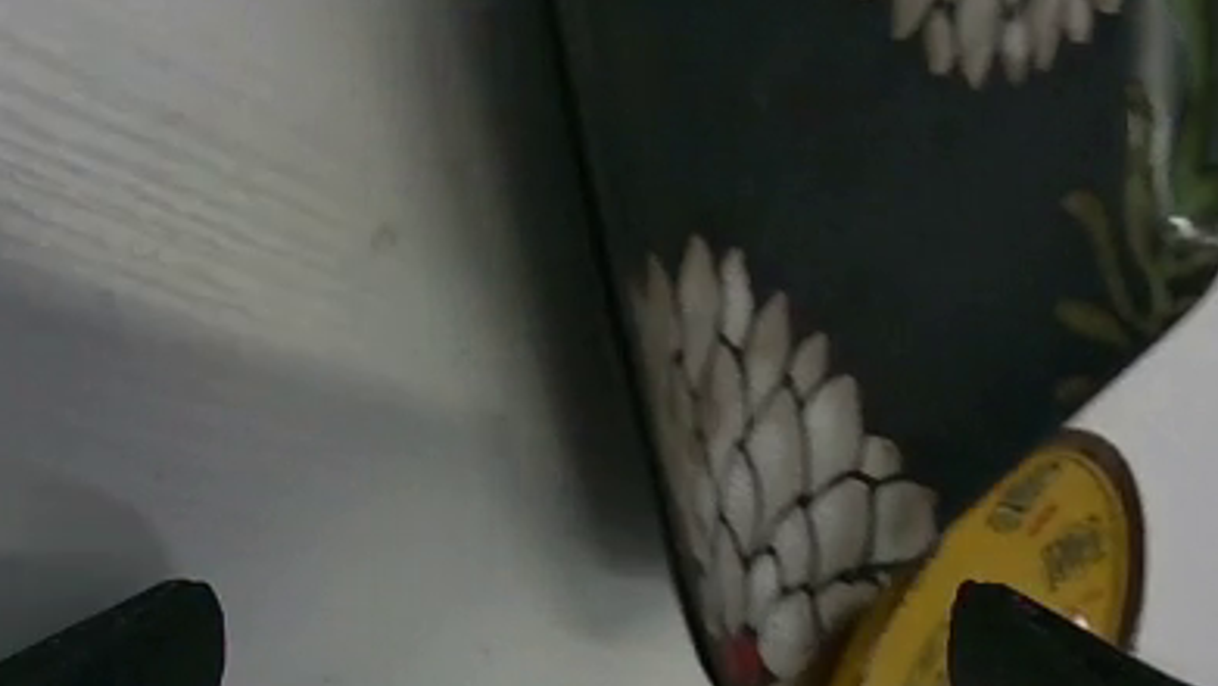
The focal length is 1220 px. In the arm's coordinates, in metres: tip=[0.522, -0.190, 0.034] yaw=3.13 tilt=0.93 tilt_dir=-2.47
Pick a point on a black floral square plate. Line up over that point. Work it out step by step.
Black floral square plate: pixel (932, 179)
Going straight down, the gripper lands at: (416, 536)
Offset right in the picture ≈ 0.108 m
Offset up in the picture ≈ 0.041 m
Picture right, in the arm's axes = (cos(yaw), sin(yaw)) = (cos(3.13), sin(3.13)) = (-1.000, 0.012)
Picture up, in the arm's axes = (-sin(yaw), cos(yaw)) = (-0.012, -1.000)
Move = offset right * picture right + offset up * picture up = 0.108 * (-1.000, 0.012) + 0.041 * (-0.012, -1.000) = (-0.108, -0.040) m
New position = tip + move = (0.522, -0.190) + (-0.108, -0.040) = (0.414, -0.230) m
Length of the move = sqrt((-0.108)^2 + (-0.040)^2) = 0.115 m
Lined up already (within 0.02 m)? 0.115 >= 0.02, so no
